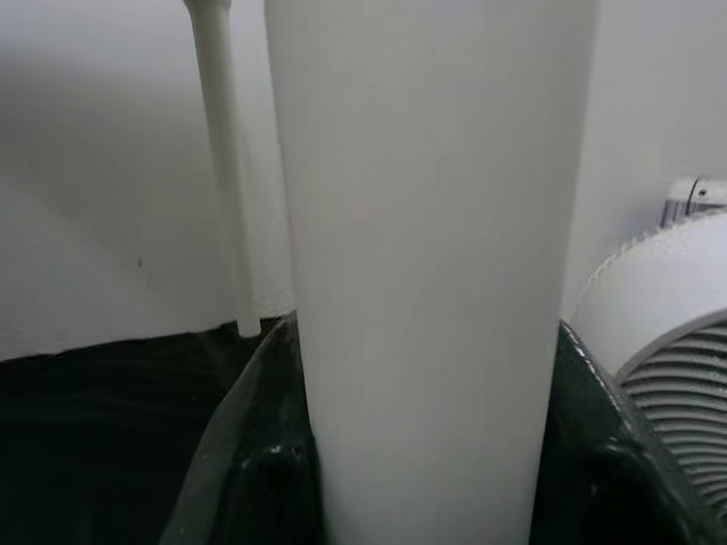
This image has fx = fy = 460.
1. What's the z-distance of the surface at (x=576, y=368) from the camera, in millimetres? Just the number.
63
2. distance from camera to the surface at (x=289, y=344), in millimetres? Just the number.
70
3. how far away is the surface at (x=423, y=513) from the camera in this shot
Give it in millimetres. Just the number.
57
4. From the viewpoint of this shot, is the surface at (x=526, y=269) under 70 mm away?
yep
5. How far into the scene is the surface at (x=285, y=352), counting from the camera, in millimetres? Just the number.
68
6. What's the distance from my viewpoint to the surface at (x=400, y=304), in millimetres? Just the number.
54
